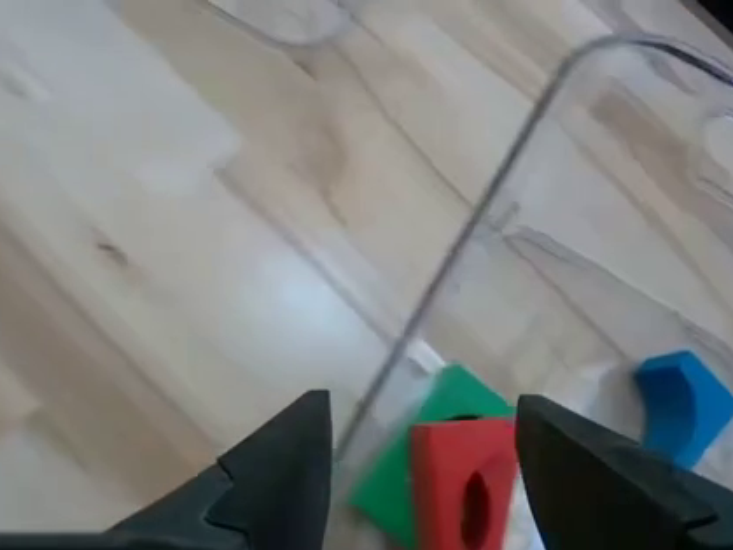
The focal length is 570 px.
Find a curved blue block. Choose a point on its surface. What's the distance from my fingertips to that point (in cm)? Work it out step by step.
Where the fingertips would meet: pixel (432, 414), depth ≈ 10.9 cm
Curved blue block: pixel (690, 401), depth ≈ 21.6 cm
Forward = object depth - fingertip depth = 21.6 - 10.9 = 10.7 cm
Right of the fingertips ≈ 10.9 cm
Down from the fingertips ≈ 1.4 cm
Straight-line distance = sqrt(forward^2 + right^2 + down^2) = sqrt(10.7^2 + 10.9^2 + 1.4^2) = 15.3 cm
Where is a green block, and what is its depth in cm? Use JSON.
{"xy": [460, 396], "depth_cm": 20.0}
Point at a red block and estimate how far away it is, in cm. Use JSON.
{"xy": [464, 456], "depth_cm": 17.2}
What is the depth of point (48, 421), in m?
0.21
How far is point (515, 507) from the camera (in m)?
0.23
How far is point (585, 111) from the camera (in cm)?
27.2
